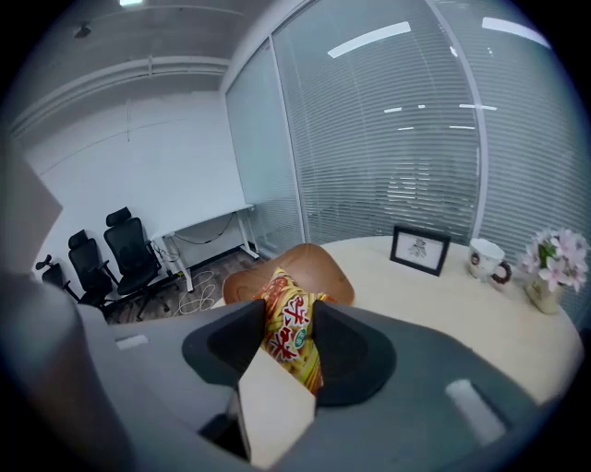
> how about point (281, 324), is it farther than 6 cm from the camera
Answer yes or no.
yes
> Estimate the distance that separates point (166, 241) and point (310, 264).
approximately 184.9 cm
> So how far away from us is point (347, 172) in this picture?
approximately 74.3 cm
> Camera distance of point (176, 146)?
approximately 124.9 cm
